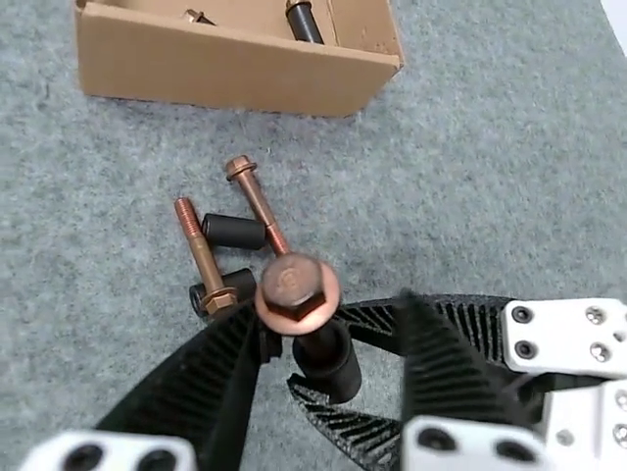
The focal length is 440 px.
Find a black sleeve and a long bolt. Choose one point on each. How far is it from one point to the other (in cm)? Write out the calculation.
Black sleeve: at (233, 232), depth ≈ 24.7 cm
Long bolt: at (258, 206), depth ≈ 26.4 cm
Difference across the image ≈ 1.9 cm
Depth difference = 26.4 − 24.7 = 1.7 cm
Straight-line distance = √(difference across the image² + depth difference²) = √(1.9² + 1.7²) = 2.5 cm
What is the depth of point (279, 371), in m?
0.247
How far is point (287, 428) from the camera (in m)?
0.237
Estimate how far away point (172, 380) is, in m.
0.094
